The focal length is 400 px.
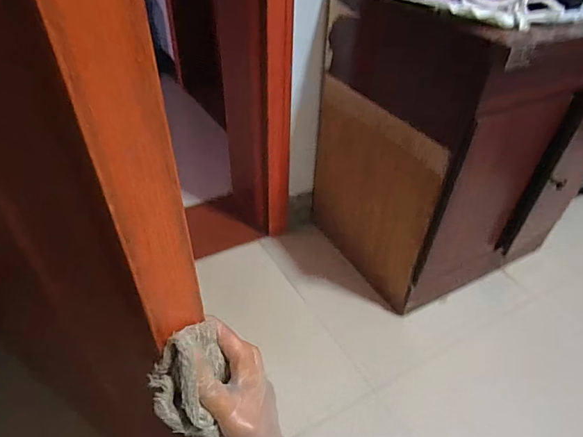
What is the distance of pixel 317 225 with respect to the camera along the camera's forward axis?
1.403 m

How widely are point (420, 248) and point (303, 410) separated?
1.582ft

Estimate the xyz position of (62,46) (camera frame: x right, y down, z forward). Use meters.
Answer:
(-0.080, -0.059, 0.150)

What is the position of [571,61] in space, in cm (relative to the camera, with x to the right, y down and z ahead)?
(52.7, -29.0, 79.5)

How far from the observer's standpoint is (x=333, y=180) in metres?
1.282

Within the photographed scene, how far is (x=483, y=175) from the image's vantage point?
92.0 centimetres

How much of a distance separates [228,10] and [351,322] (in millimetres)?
899

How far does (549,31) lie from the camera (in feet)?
2.531

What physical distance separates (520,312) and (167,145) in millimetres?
1262

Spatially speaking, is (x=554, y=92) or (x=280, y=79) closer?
(x=554, y=92)

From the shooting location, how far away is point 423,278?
3.438 ft

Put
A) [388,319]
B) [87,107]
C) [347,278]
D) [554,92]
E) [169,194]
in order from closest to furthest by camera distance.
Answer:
[87,107] < [169,194] < [554,92] < [388,319] < [347,278]

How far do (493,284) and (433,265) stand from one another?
0.332m

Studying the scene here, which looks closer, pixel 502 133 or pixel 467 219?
pixel 502 133

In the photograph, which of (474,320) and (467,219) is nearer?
(467,219)

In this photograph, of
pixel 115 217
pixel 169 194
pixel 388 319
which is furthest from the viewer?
pixel 388 319

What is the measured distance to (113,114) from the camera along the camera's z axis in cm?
17.6

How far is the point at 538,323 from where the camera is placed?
1150 millimetres

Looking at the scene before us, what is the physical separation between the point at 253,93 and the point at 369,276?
2.019 ft

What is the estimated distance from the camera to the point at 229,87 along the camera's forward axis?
1.272 meters

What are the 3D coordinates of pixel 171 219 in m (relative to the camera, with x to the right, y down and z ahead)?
(-0.066, 0.001, 0.226)

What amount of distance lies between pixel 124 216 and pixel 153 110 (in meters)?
0.052

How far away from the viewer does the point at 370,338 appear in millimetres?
1071
